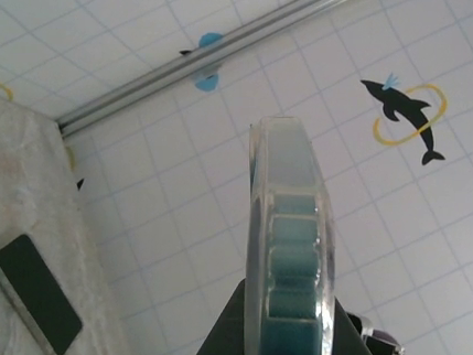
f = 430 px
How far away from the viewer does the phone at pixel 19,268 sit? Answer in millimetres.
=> 496
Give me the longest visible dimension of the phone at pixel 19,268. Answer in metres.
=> 0.14
